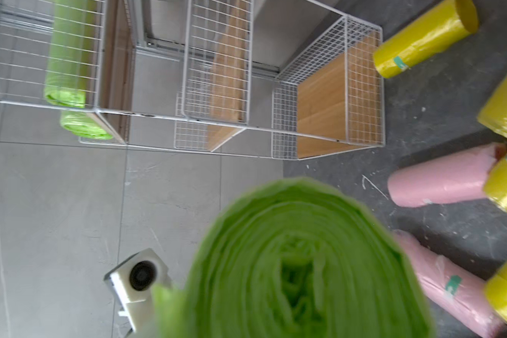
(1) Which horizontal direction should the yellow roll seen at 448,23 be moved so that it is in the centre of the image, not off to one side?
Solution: left
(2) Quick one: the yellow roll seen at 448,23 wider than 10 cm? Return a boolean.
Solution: false
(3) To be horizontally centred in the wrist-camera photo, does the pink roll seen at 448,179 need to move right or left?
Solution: left
